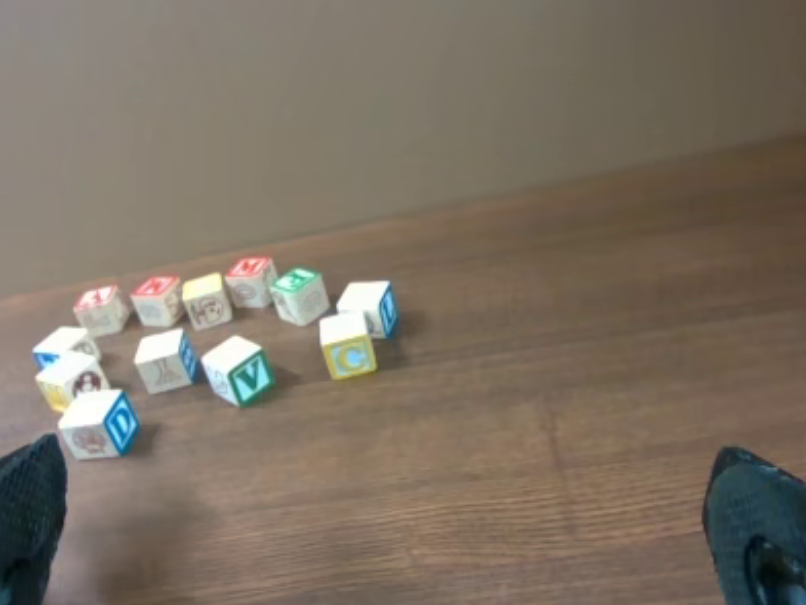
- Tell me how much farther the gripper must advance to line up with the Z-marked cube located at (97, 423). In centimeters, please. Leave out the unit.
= 23.9
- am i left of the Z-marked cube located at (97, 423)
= Nope
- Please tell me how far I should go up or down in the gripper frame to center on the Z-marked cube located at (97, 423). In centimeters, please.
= down 19.5
